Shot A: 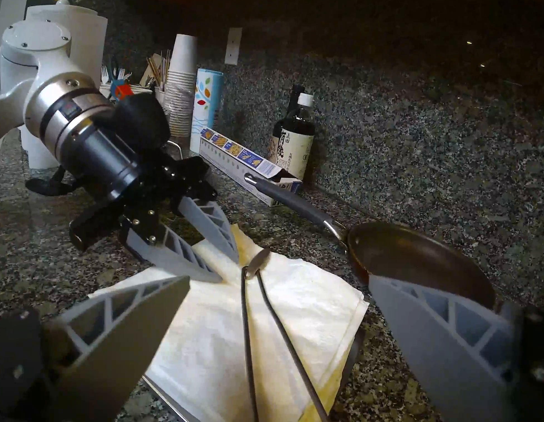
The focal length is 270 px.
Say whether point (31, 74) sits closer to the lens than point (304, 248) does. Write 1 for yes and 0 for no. 1
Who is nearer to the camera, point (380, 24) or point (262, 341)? Point (262, 341)
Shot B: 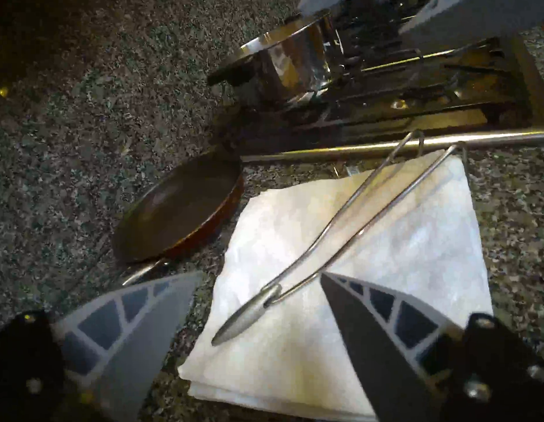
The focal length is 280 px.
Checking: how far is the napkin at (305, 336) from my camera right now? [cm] Around 15.5 cm
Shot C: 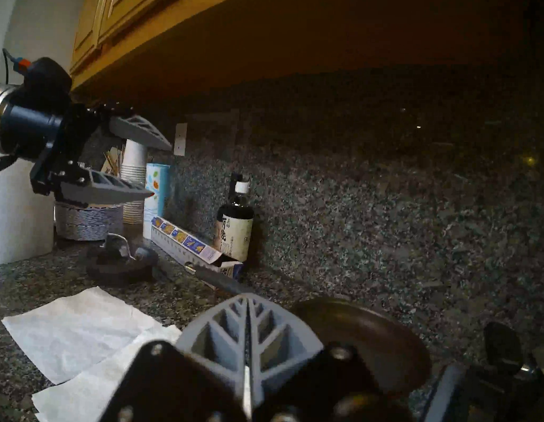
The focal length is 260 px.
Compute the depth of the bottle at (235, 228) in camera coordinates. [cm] Around 55.5 cm
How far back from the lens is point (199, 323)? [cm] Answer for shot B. Around 25.4 cm
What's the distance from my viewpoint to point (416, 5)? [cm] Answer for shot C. Around 25.7 cm
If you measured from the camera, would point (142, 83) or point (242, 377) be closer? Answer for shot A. Point (242, 377)
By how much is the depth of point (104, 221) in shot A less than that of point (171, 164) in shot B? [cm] 33.5 cm
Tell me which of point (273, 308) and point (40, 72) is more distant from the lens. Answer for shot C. Point (40, 72)
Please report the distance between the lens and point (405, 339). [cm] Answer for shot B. Around 7.8 cm
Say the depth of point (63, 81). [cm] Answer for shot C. Around 20.2 cm
